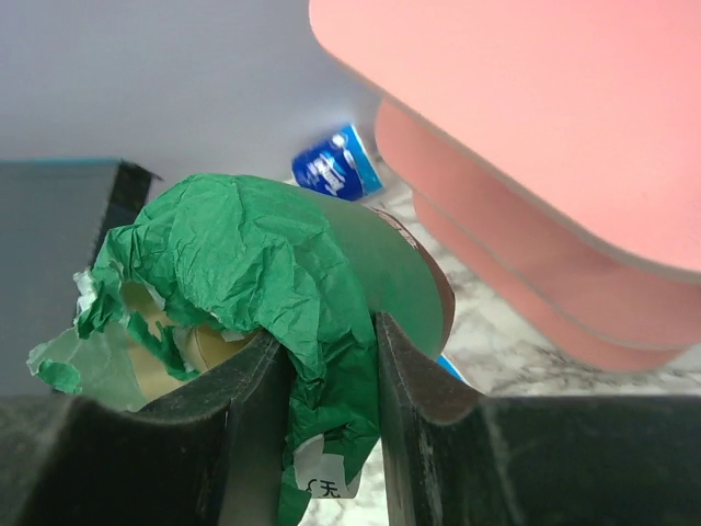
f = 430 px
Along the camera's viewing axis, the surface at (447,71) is 27.0 cm out.
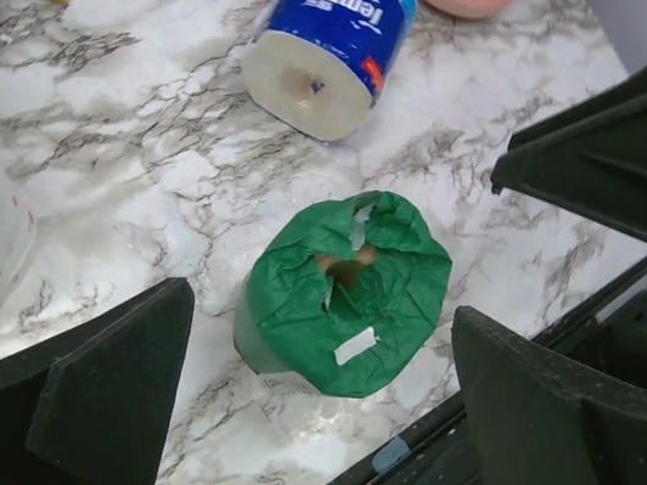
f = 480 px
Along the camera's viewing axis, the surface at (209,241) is 36.5 cm out.
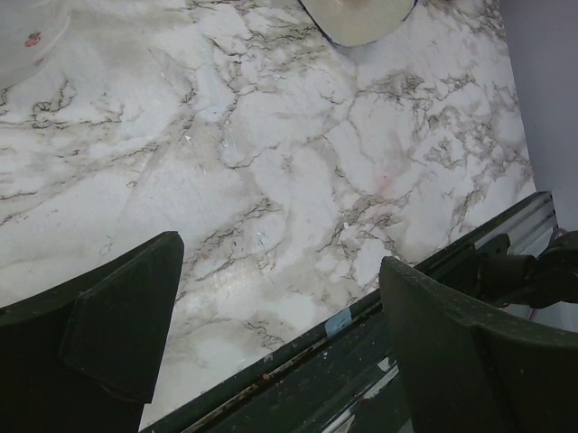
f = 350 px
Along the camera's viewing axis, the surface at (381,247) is 36.7 cm out.
